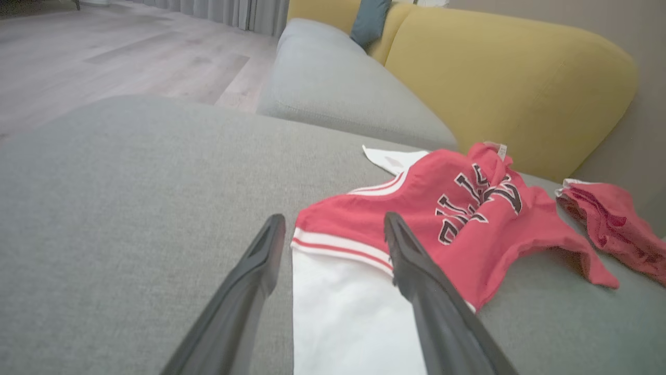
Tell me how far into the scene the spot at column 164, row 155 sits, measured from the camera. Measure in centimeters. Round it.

26 centimeters

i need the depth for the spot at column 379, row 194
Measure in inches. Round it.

10 inches

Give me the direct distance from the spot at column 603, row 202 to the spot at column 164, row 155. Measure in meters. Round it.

0.57 meters

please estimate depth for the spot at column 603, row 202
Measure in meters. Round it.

0.35 meters

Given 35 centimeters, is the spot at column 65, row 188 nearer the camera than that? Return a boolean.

true

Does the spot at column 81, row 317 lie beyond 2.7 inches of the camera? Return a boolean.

true

